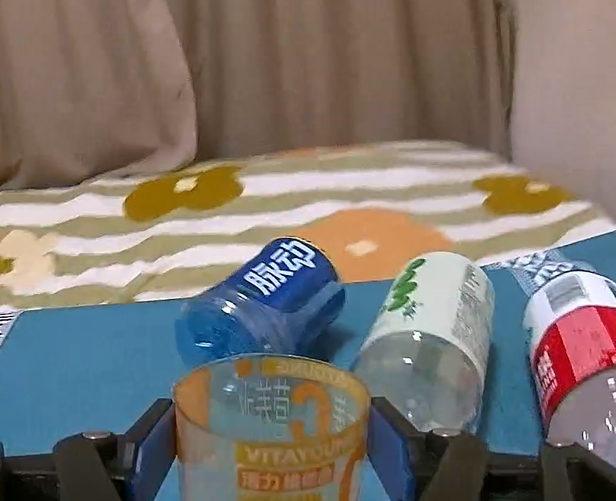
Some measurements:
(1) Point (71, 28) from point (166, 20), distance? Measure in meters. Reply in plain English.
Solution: Straight line: 0.267 meters.
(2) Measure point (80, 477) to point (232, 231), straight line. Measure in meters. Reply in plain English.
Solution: That's roughly 0.839 meters.
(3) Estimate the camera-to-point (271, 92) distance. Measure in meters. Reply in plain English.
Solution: Its depth is about 1.367 meters.
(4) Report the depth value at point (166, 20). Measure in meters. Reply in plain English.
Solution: Roughly 1.112 meters.
